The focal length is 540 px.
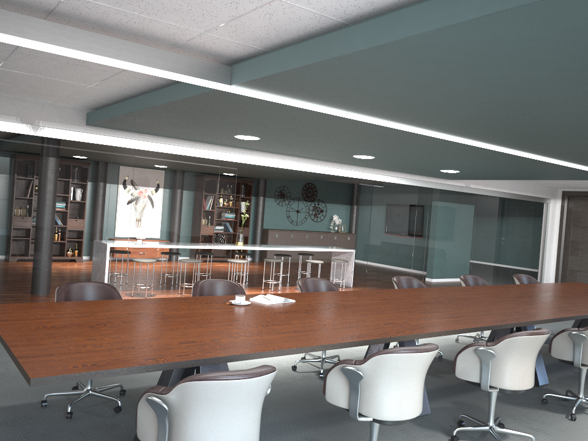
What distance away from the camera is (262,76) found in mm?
2808

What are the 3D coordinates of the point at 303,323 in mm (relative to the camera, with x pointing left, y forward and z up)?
(-57, 3129, -596)

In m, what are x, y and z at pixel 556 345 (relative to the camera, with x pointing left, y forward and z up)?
(-1.96, 4.04, -0.94)

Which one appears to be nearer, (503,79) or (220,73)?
(503,79)

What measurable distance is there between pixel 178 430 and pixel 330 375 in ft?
3.09

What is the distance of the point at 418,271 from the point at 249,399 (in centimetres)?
699

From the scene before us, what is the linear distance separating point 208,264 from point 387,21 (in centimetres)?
471

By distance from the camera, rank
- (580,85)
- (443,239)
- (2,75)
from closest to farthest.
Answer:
(580,85) < (2,75) < (443,239)

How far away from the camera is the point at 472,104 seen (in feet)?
10.1

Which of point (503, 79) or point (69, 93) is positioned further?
point (69, 93)

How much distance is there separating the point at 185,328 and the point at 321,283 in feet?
7.35

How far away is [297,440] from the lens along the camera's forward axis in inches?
126

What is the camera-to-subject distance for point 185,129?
5100 mm

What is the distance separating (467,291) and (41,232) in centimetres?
417

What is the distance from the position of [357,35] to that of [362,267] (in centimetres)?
592

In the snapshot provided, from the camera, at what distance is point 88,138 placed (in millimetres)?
5507

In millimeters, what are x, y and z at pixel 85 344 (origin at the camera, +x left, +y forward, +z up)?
(907, 2370, -537)

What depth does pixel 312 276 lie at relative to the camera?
37.3 ft

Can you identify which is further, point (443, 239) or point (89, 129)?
point (443, 239)

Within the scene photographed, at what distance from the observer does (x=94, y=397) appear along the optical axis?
3.66m

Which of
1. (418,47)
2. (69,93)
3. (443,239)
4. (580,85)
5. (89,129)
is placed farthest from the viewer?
(443,239)

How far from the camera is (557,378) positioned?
4.95 meters

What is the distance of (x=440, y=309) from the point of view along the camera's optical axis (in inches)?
158
